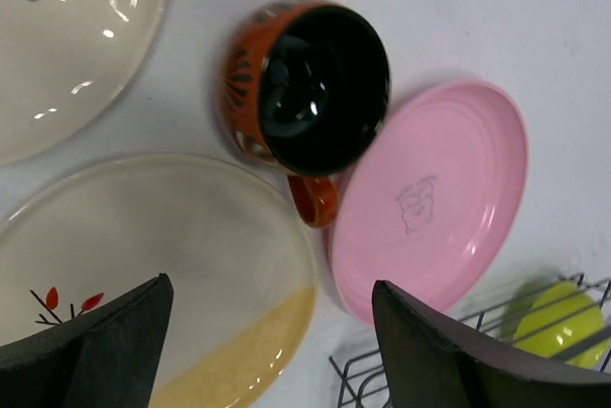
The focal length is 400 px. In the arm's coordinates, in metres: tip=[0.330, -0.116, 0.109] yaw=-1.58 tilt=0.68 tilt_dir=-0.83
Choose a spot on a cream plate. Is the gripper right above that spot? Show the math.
Cream plate: pixel (46, 65)
Where the gripper would land: (191, 208)
Offset right in the picture ≈ -0.057 m
Offset up in the picture ≈ 0.075 m
Picture right, in the arm's axes = (cos(yaw), sin(yaw)) = (cos(-1.58), sin(-1.58)) = (-0.009, -1.000)
Picture up, in the arm's axes = (-sin(yaw), cos(yaw)) = (1.000, -0.009)
Move = offset right * picture right + offset up * picture up = -0.057 * (-0.009, -1.000) + 0.075 * (1.000, -0.009) = (0.076, 0.056) m
New position = tip + move = (0.330, -0.116) + (0.076, 0.056) = (0.406, -0.060) m
Length of the move = sqrt(0.076^2 + 0.056^2) = 0.094 m
Lined up (within 0.02 m)? 0.094 >= 0.02, so no
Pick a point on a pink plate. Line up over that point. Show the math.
Pink plate: pixel (435, 196)
Where the gripper would land: (191, 208)
Offset right in the picture ≈ 0.200 m
Offset up in the picture ≈ -0.023 m, after correcting for the viewing angle (in raw pixels, the point is above the landing spot)
Picture right, in the arm's axes = (cos(yaw), sin(yaw)) = (cos(-1.58), sin(-1.58)) = (-0.009, -1.000)
Picture up, in the arm's axes = (-sin(yaw), cos(yaw)) = (1.000, -0.009)
Move = offset right * picture right + offset up * picture up = 0.200 * (-0.009, -1.000) + (-0.023) * (1.000, -0.009) = (-0.025, -0.200) m
New position = tip + move = (0.330, -0.116) + (-0.025, -0.200) = (0.305, -0.316) m
Length of the move = sqrt((-0.025)^2 + (-0.200)^2) = 0.202 m
Lined up before moving (within 0.02 m)? 0.202 >= 0.02, so no
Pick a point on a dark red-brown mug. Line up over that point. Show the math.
Dark red-brown mug: pixel (309, 90)
Where the gripper would land: (191, 208)
Offset right in the picture ≈ 0.063 m
Offset up in the picture ≈ 0.063 m
Picture right, in the arm's axes = (cos(yaw), sin(yaw)) = (cos(-1.58), sin(-1.58)) = (-0.009, -1.000)
Picture up, in the arm's axes = (-sin(yaw), cos(yaw)) = (1.000, -0.009)
Move = offset right * picture right + offset up * picture up = 0.063 * (-0.009, -1.000) + 0.063 * (1.000, -0.009) = (0.062, -0.064) m
New position = tip + move = (0.330, -0.116) + (0.062, -0.064) = (0.392, -0.180) m
Length of the move = sqrt(0.062^2 + (-0.064)^2) = 0.089 m
Lined up before moving (within 0.02 m)? 0.089 >= 0.02, so no
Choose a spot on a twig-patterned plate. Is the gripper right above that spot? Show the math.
Twig-patterned plate: pixel (200, 262)
Where the gripper would land: (191, 208)
Offset right in the picture ≈ 0.002 m
Offset up in the picture ≈ -0.035 m
Picture right, in the arm's axes = (cos(yaw), sin(yaw)) = (cos(-1.58), sin(-1.58)) = (-0.009, -1.000)
Picture up, in the arm's axes = (-sin(yaw), cos(yaw)) = (1.000, -0.009)
Move = offset right * picture right + offset up * picture up = 0.002 * (-0.009, -1.000) + (-0.035) * (1.000, -0.009) = (-0.035, -0.002) m
New position = tip + move = (0.330, -0.116) + (-0.035, -0.002) = (0.295, -0.118) m
Length of the move = sqrt((-0.035)^2 + (-0.002)^2) = 0.035 m
Lined up (within 0.02 m)? 0.035 >= 0.02, so no
